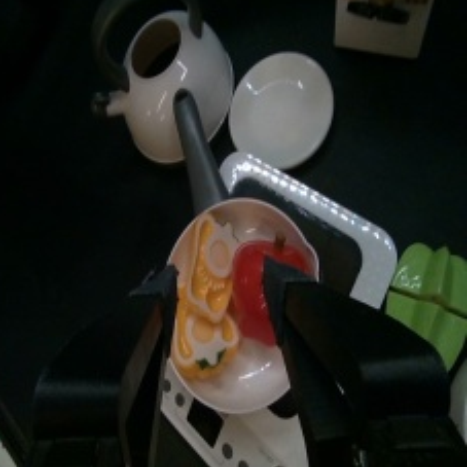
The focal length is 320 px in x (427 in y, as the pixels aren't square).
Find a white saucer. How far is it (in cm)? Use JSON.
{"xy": [280, 112], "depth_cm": 32.2}
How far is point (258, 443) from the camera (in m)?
0.236
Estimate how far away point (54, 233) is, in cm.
38.6
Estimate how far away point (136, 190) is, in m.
0.361
